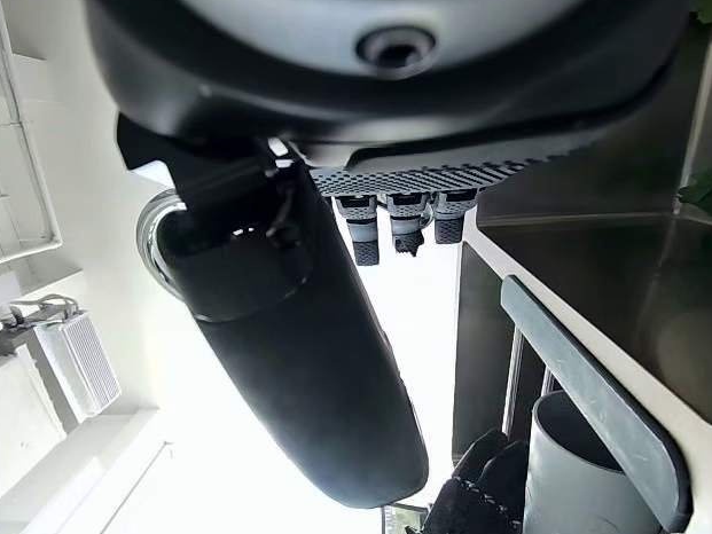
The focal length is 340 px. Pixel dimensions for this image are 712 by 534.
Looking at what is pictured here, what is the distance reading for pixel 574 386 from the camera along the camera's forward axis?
0.573 feet

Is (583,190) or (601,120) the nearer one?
(601,120)

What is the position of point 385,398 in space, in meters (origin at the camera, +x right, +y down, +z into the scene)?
(0.006, 0.027, 0.070)

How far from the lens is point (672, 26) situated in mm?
42

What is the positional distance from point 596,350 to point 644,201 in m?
0.26

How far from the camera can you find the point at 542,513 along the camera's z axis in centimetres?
21.5

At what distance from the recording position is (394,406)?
0.07 meters

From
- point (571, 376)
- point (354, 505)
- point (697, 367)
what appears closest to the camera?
point (354, 505)

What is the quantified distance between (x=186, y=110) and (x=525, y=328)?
243 mm

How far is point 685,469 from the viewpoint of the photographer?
10.9 centimetres

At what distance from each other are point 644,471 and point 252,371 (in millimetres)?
151

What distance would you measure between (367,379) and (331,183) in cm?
4.6

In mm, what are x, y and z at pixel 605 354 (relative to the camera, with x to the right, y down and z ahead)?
(112, 39, 152)

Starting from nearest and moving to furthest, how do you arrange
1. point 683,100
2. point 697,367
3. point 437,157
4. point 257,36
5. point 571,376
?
point 257,36
point 437,157
point 697,367
point 571,376
point 683,100

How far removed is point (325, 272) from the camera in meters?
0.06

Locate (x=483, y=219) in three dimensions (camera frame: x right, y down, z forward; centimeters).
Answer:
(13.0, -4.9, 35.4)

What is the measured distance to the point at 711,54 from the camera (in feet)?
0.93

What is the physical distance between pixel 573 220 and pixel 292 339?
36.1 cm

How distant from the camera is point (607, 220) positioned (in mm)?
337

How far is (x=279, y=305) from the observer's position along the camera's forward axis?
6.0cm

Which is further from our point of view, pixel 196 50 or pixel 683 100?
pixel 683 100

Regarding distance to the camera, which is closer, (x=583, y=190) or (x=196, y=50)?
(x=196, y=50)

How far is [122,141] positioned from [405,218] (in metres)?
0.12
